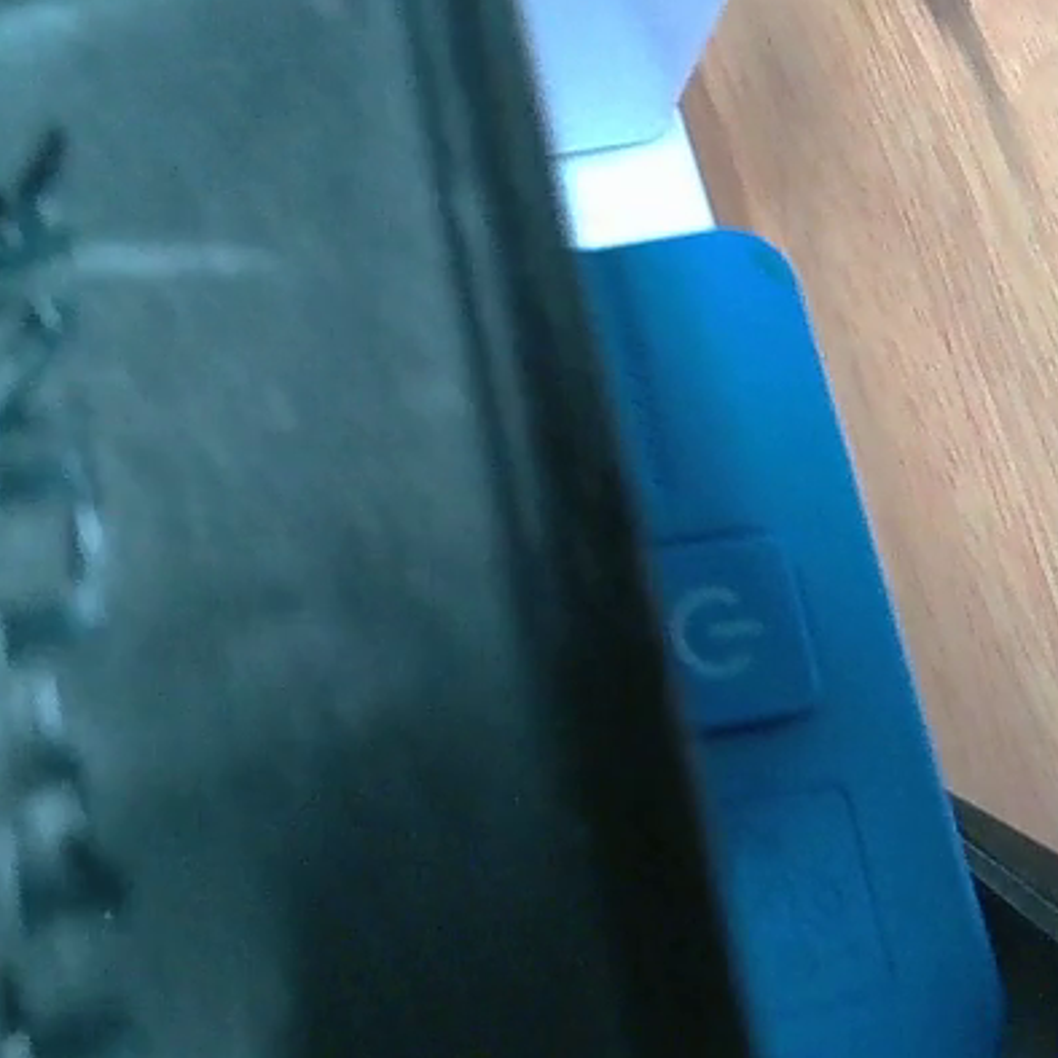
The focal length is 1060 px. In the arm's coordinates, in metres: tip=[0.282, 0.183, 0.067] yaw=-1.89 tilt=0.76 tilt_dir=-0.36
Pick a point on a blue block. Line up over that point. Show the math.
Blue block: at (755, 710)
Where the gripper would land: (391, 819)
Error right in the image ≈ 0.021 m
Error up in the image ≈ 0.009 m
Image right, in the arm's axes = (cos(yaw), sin(yaw)) = (cos(-1.89), sin(-1.89)) = (-0.314, -0.949)
Image up, in the arm's axes = (-sin(yaw), cos(yaw)) = (0.949, -0.314)
Move = error right × image right + error up × image up = 0.021 × (-0.314, -0.949) + 0.009 × (0.949, -0.314) = (0.002, -0.023) m
New position = tip + move = (0.282, 0.183) + (0.002, -0.023) = (0.284, 0.160) m
Distance to move = √(0.002² + (-0.023)²) = 0.023 m
Lined up to begin with (within 0.02 m)? 0.023 ≥ 0.02, so no
